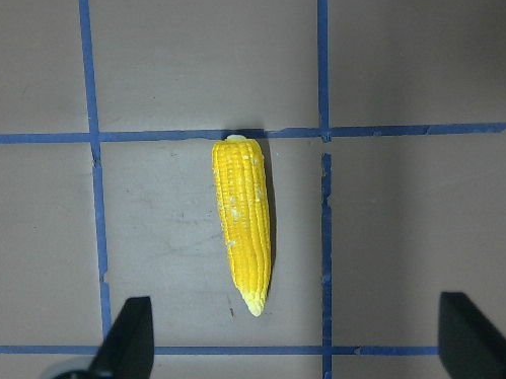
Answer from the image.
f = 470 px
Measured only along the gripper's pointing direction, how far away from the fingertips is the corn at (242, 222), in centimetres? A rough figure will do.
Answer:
Around 29cm to go.
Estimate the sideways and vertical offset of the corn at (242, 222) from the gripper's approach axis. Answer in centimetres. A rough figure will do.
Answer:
In the gripper's frame, pointing the fingers straight at the corn at (242, 222) calls for a shift of 3cm left and 6cm down.
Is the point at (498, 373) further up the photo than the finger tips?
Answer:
No.
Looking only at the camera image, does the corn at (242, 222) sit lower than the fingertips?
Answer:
No.
